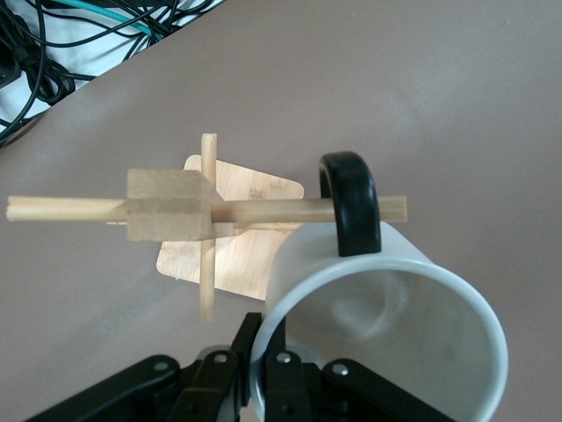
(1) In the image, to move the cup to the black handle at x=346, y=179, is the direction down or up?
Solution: Up.
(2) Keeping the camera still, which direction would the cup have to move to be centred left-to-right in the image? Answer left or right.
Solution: Left.
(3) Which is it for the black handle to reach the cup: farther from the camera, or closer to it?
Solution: Farther.
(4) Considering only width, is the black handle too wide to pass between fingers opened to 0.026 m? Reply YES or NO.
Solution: NO.
